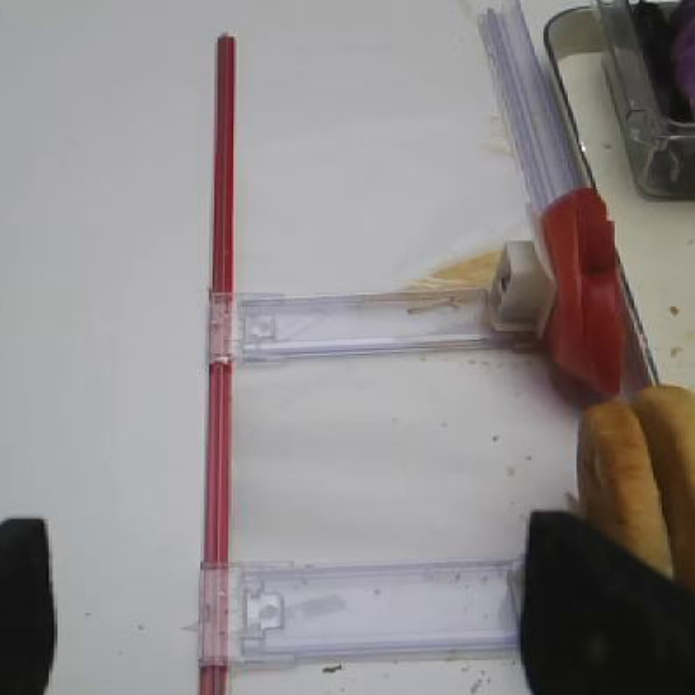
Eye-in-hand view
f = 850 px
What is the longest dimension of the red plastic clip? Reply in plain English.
Somewhere around 8.1 cm.
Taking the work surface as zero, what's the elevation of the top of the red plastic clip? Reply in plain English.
Its top is 6.4 cm up.
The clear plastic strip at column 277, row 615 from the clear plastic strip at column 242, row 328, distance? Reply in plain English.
The distance is about 14.0 cm.
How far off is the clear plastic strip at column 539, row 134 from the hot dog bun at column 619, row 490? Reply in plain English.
The distance is about 27.1 cm.
